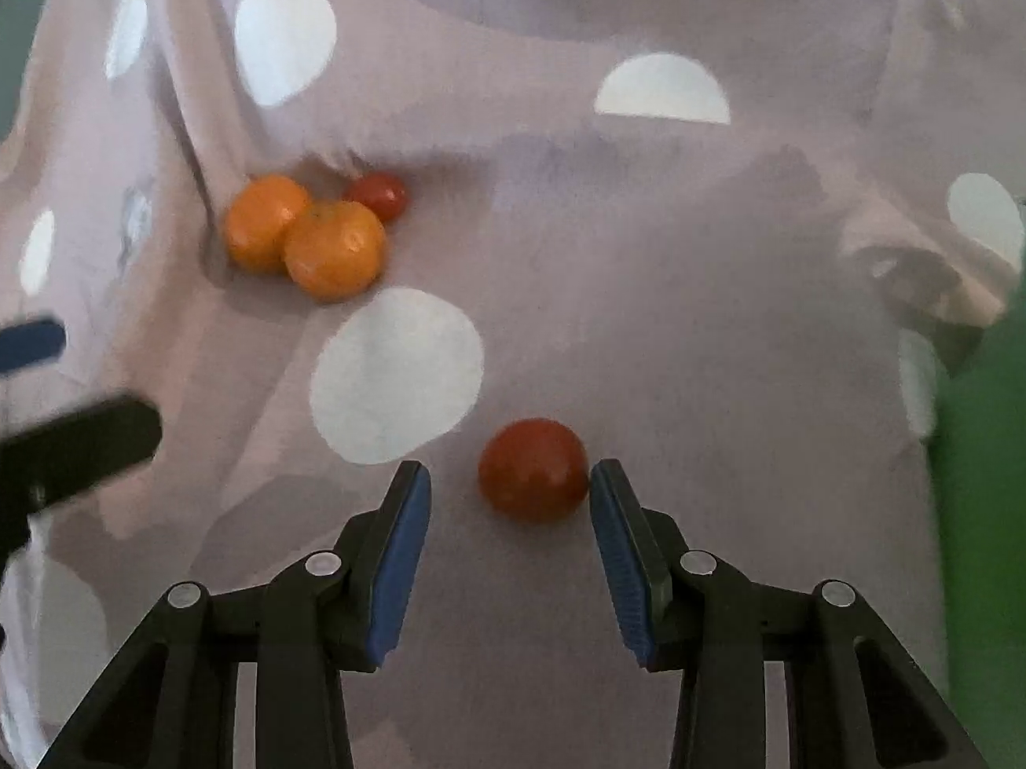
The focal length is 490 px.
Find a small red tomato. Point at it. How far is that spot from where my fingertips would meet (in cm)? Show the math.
Where the fingertips would meet: pixel (517, 479), depth ~ 12.9 cm
Small red tomato: pixel (531, 474), depth ~ 11.8 cm
Ahead = object depth - fingertip depth = 11.8 - 12.9 = -1.1 cm
Right of the fingertips ~ 0.3 cm
Down from the fingertips ~ -0.4 cm
Total distance = sqrt(ahead**2 + right**2 + down**2) = sqrt((-1.1)**2 + 0.3**2 + (-0.4)**2) = 1.2 cm
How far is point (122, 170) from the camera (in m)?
0.203
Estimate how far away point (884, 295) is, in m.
0.118
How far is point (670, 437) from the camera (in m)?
0.134
